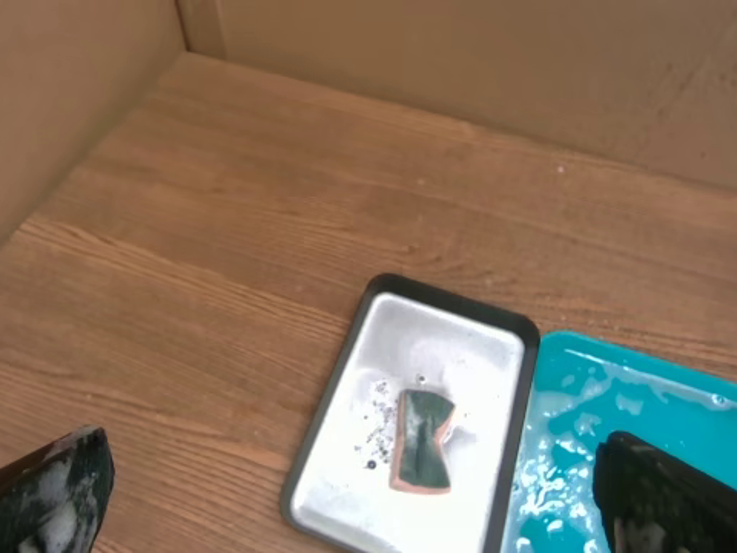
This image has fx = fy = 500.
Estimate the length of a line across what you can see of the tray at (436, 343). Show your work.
Real size ≈ 19.1 cm
Edges: (324, 396), (514, 457)
Size in pixels = √((514 - 324)² + (457 - 396)²) = 200 px
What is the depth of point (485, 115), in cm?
72.8
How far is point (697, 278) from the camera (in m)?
0.599
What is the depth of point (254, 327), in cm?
55.3
